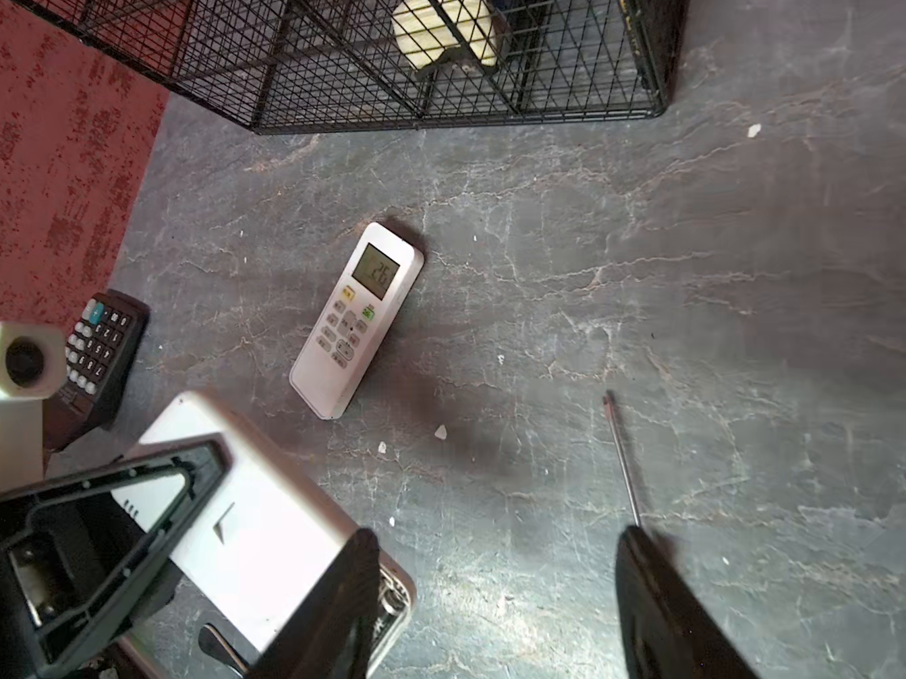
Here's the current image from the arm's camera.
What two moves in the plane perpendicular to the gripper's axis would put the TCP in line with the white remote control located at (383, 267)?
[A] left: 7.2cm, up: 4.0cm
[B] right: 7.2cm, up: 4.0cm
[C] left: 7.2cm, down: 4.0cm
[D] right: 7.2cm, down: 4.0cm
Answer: C
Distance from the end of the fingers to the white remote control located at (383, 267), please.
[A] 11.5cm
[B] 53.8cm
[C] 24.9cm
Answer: C
